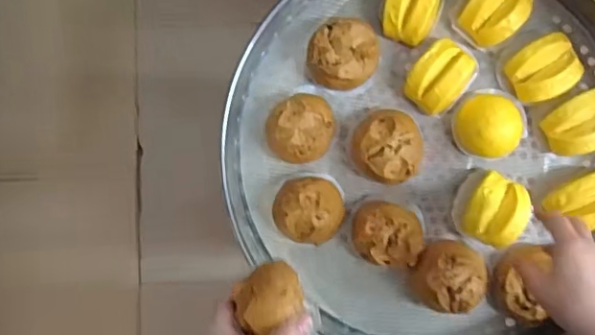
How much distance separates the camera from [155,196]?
1387 millimetres

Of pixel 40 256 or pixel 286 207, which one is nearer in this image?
pixel 286 207

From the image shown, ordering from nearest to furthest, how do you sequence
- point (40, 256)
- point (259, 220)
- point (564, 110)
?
point (564, 110), point (259, 220), point (40, 256)

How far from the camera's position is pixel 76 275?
1.375m

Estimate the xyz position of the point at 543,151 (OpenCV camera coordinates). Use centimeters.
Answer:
(31.8, -2.1, 70.4)

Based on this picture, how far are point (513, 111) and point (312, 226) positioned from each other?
28.4cm

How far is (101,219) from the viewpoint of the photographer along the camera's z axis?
1.379 meters

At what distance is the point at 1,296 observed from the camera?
52.59 inches

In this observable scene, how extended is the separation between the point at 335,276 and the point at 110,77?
865mm

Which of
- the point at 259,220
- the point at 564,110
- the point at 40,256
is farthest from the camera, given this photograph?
the point at 40,256

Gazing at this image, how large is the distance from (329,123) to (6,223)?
3.196 feet

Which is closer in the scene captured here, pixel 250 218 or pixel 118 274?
pixel 250 218

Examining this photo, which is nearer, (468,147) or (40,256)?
(468,147)

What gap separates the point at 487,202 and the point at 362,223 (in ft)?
0.497

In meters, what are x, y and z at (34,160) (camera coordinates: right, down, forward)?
(-0.610, -0.018, 1.342)

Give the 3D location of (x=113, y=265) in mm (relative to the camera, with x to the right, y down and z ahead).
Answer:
(-440, 233, 1386)

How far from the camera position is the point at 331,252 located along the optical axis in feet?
2.415

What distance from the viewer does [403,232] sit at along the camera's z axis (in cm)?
67.1

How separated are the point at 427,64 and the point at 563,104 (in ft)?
0.572

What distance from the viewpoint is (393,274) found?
0.735 metres

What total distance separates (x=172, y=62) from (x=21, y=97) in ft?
1.151

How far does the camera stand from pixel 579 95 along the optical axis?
658 mm

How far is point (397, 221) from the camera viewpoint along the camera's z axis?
671 millimetres
